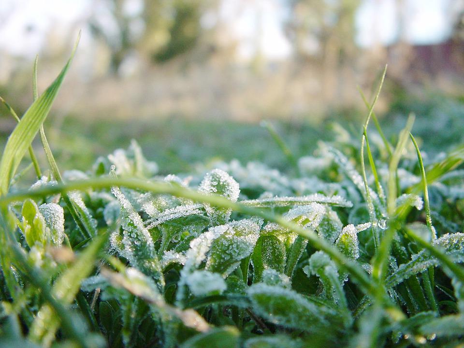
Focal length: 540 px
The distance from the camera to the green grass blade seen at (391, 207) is 5 inches.
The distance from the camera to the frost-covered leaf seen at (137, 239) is 5 inches.
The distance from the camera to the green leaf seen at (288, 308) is 4 inches.
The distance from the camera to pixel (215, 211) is 5 inches.
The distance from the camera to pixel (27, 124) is 5 inches.
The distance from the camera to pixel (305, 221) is 5 inches.
